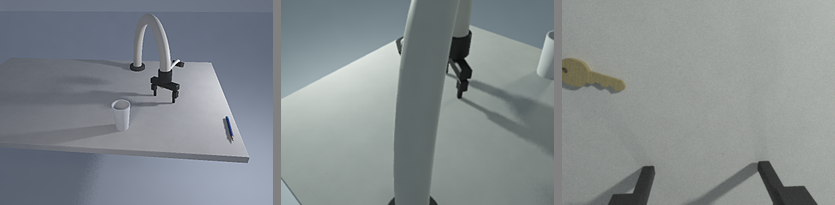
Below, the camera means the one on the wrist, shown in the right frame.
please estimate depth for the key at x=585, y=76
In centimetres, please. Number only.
11.7
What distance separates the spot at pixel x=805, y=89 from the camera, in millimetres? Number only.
133
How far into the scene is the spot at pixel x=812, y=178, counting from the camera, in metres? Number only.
0.170
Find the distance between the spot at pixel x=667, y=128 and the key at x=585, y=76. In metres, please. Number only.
0.069
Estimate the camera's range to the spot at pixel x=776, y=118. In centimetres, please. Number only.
14.1
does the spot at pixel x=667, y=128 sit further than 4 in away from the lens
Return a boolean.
True
